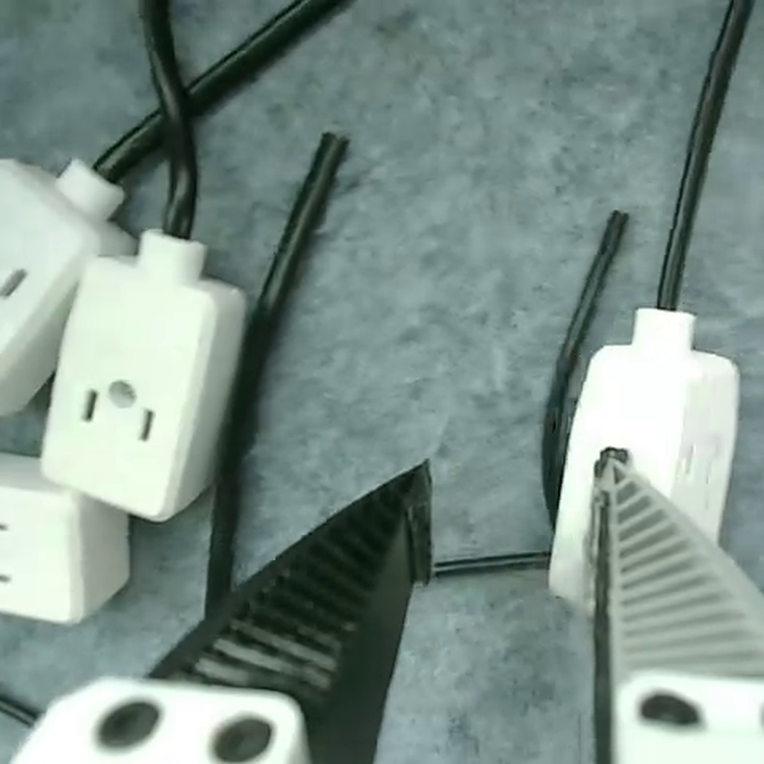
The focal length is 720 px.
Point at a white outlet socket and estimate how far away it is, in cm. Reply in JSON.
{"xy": [34, 549], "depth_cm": 14.8}
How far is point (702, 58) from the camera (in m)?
0.137
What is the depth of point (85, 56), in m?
0.151
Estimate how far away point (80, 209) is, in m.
0.141
